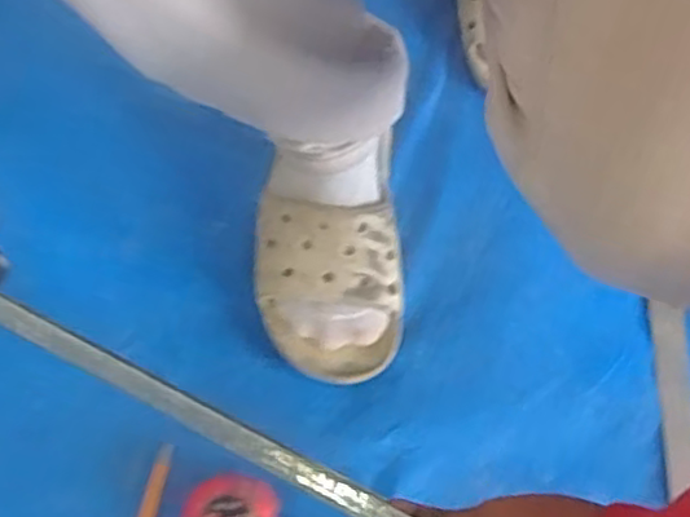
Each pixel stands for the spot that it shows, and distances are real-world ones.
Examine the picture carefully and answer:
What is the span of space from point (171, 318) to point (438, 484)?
0.814ft

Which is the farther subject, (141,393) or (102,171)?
(102,171)

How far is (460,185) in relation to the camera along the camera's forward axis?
0.662 meters

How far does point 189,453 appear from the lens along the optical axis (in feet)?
1.959

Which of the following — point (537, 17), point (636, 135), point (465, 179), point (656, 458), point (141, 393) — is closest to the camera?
point (636, 135)

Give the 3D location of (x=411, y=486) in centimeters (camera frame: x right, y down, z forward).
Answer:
(5.0, 17.0, 57.6)

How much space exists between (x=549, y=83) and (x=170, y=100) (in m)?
0.486

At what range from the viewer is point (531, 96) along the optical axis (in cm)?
30.9

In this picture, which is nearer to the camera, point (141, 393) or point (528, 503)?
point (528, 503)

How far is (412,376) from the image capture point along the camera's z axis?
60.6 cm

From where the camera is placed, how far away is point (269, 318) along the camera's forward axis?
610 mm

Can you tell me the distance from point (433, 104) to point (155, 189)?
0.247 meters

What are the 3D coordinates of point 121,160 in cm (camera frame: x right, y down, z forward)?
(-18.8, -8.2, 70.3)

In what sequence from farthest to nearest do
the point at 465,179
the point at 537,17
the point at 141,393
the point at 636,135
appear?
the point at 465,179, the point at 141,393, the point at 537,17, the point at 636,135

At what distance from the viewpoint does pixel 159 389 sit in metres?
0.357

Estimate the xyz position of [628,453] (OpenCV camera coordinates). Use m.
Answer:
(0.213, 0.146, 0.566)

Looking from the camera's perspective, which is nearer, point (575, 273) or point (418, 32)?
point (575, 273)

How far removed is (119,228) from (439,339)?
0.279m

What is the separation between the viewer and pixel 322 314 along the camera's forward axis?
0.591m

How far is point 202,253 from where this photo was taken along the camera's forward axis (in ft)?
2.202

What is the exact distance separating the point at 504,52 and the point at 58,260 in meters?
0.440

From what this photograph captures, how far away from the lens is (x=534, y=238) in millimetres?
637
